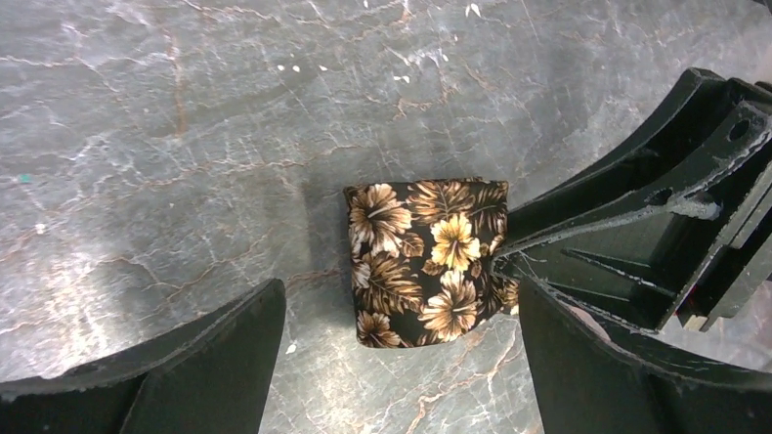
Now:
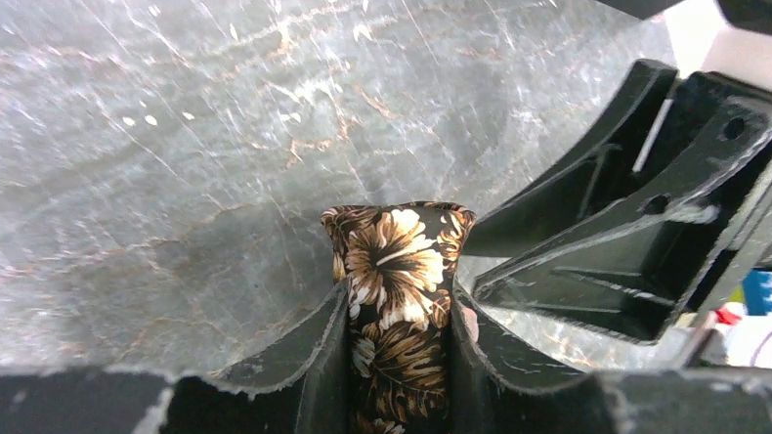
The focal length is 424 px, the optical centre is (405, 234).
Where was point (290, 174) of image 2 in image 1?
[395, 126]
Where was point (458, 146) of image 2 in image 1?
[547, 123]
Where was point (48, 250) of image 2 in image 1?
[218, 156]
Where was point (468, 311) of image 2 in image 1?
moved
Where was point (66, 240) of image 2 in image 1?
[230, 151]
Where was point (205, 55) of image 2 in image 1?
[342, 20]
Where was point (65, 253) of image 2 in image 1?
[228, 160]
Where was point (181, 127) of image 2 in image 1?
[316, 76]
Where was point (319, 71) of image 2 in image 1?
[430, 42]
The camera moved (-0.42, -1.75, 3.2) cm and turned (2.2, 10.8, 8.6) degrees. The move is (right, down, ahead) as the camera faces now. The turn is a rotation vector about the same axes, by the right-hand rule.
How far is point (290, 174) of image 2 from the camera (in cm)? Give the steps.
Same point in image 1: (395, 126)
Lens distortion: small
With the camera's turn undone = (395, 126) rotated by (-2.2, -10.8, -8.6) degrees = (299, 149)
Shift in y = 149 - 174 = -25 px
Pixels from centre = 149 - 234 = -85 px
Depth = (focal length * move down - pixels from centre * move ahead) / shift = (424 * (-1.75) - (-85) * 3.2) / (-25) = (-742 - (-272)) / (-25) = -470 / (-25) = 18.8 cm
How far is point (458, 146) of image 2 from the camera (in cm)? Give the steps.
Same point in image 1: (547, 123)
Lens distortion: small
With the camera's turn undone = (547, 123) rotated by (-2.2, -10.8, -8.6) degrees = (446, 131)
Shift in y = 131 - 146 = -15 px
Pixels from centre = 131 - 234 = -103 px
Depth = (focal length * move down - pixels from centre * move ahead) / shift = (424 * (-1.75) - (-103) * 3.2) / (-15) = (-742 - (-329.6)) / (-15) = -412.4 / (-15) = 27.5 cm
